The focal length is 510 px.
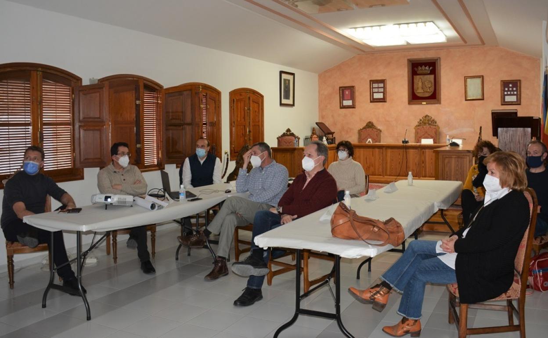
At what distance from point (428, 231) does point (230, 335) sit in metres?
4.21

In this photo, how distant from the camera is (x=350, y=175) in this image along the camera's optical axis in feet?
21.4

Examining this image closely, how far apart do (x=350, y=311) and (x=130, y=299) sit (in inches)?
73.8

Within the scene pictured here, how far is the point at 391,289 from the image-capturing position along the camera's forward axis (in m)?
3.34

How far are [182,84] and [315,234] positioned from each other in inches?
201

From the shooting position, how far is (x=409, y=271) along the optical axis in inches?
132

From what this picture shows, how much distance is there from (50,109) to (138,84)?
1193 mm

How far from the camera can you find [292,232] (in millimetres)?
3436

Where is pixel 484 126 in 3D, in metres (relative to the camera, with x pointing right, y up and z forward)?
(4.70, 0.95, 11.34)

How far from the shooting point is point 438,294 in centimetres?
442

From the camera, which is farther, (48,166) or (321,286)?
(48,166)

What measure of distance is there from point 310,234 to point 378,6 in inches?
211

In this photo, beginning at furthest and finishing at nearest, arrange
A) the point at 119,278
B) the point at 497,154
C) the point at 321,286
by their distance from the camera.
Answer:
the point at 119,278
the point at 321,286
the point at 497,154

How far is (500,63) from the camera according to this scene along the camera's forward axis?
36.2 feet

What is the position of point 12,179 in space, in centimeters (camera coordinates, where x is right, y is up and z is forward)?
(-242, -10, 468)

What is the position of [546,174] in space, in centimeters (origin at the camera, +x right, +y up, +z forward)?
(265, -5, 492)

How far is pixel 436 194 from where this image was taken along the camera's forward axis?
17.0 ft

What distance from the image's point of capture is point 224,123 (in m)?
9.05

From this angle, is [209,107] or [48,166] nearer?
[48,166]

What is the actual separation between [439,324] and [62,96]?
4780 mm

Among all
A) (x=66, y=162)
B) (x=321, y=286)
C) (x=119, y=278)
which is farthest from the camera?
(x=66, y=162)

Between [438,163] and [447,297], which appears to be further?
[438,163]

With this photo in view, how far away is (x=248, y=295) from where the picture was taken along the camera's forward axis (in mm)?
4219
